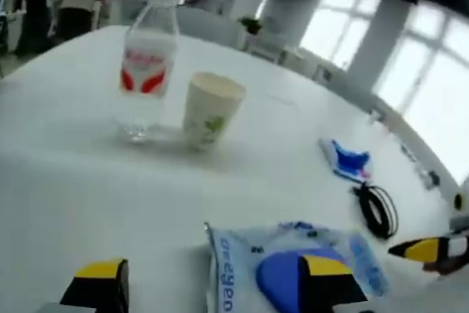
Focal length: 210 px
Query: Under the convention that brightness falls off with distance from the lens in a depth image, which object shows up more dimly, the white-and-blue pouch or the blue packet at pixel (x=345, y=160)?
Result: the blue packet
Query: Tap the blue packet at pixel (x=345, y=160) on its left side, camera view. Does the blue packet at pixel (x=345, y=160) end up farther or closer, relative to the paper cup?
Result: farther
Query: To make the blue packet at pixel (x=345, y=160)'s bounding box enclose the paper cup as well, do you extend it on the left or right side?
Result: left
